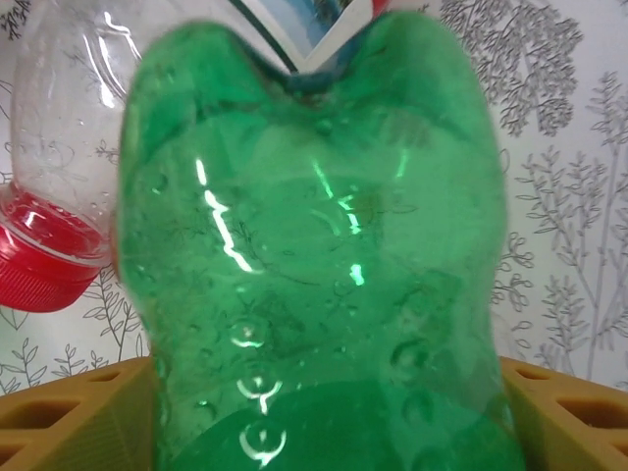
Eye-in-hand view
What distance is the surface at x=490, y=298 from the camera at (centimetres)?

14.5 centimetres

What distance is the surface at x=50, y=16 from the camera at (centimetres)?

12.3 centimetres

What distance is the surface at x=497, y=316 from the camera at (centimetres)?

15.0 centimetres

